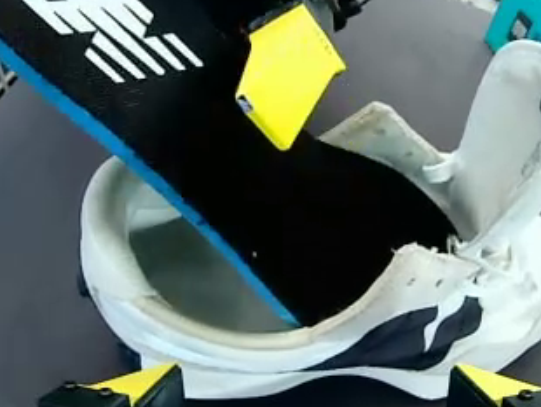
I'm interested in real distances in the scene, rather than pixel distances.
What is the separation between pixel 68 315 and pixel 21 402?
66 mm

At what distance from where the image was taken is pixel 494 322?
0.151 metres

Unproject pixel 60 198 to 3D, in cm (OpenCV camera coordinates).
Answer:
(-16.5, -0.7, 25.4)

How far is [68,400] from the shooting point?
0.211 feet

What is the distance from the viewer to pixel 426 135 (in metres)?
0.322

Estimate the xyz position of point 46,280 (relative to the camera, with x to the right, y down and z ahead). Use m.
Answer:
(-0.153, 0.047, 0.212)

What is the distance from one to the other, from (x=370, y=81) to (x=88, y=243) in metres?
0.344

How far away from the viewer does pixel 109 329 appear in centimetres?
19.5

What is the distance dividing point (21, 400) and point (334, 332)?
0.194 metres

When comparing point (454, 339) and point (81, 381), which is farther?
point (81, 381)

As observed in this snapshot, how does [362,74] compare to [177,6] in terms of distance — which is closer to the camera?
[177,6]

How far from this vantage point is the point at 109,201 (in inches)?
4.46

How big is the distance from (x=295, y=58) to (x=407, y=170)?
0.074 m

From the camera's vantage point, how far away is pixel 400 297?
0.372 ft

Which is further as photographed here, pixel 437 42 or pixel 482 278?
pixel 437 42

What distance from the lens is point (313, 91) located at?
10.7 cm

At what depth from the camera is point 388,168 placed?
0.482 ft

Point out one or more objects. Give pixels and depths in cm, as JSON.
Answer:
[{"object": "white sneaker", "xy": [466, 276], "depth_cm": 12.2}]
